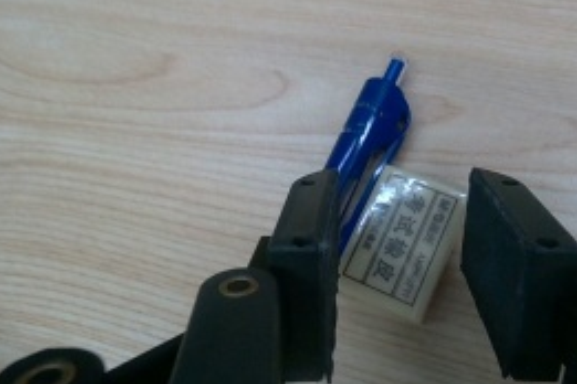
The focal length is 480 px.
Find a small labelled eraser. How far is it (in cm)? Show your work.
Location: (410, 228)
Edges: (373, 304), (429, 182)
Size in pixels = √((429 - 373)² + (304 - 182)²) = 134 px
True size ≈ 3.1 cm
Depth = focal length · true size / size in pixels = 480 · 3.1 / 134 = 11.1 cm
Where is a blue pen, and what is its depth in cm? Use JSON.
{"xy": [370, 140], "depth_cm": 12.4}
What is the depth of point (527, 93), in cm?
13.1
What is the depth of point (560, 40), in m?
0.135
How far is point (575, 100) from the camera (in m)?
0.128
